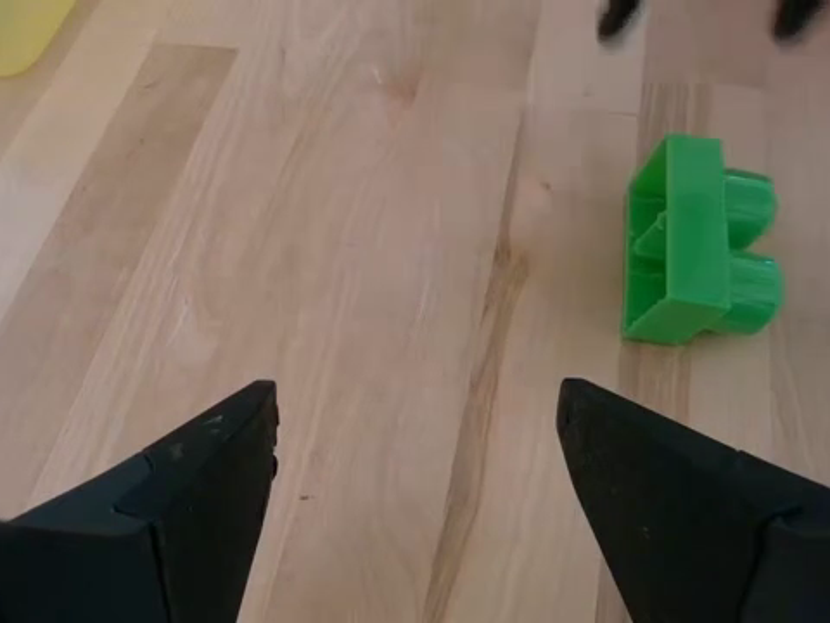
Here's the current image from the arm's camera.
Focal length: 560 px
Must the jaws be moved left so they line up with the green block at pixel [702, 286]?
No.
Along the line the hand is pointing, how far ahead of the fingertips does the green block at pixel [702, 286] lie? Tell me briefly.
Roughly 5.6 centimetres ahead of the tips.
